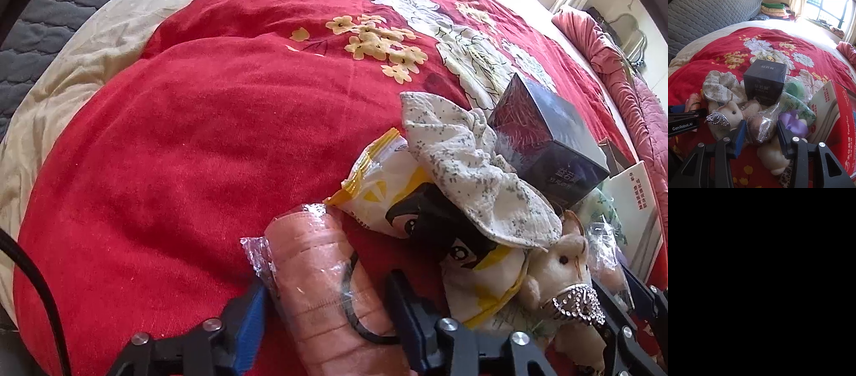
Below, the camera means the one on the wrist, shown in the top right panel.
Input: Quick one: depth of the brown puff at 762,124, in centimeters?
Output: Estimated at 10.6 centimeters.
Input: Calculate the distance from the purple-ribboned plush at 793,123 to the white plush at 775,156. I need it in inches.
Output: Roughly 2.2 inches.
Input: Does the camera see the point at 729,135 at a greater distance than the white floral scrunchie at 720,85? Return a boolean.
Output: false
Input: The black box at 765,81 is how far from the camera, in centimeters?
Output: The black box at 765,81 sits about 15.1 centimeters away.
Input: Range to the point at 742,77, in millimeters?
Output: Estimated at 238 millimeters.
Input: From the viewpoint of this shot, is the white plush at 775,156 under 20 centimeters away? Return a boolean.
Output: true
